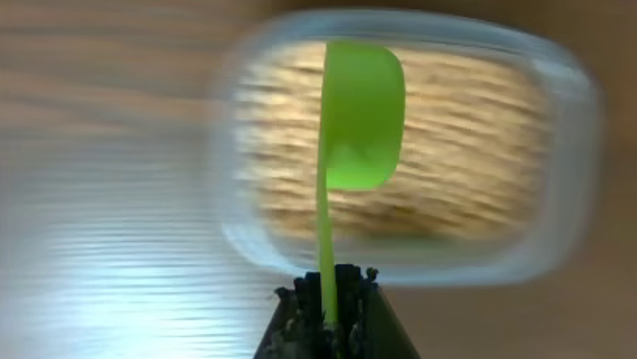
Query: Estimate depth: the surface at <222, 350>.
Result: 12.2 in
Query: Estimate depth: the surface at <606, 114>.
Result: 12.4 in
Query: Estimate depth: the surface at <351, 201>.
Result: 9.8 in
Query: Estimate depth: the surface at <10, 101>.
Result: 10.3 in
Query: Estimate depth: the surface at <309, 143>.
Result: 9.1 in
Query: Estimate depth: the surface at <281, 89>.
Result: 8.6 in
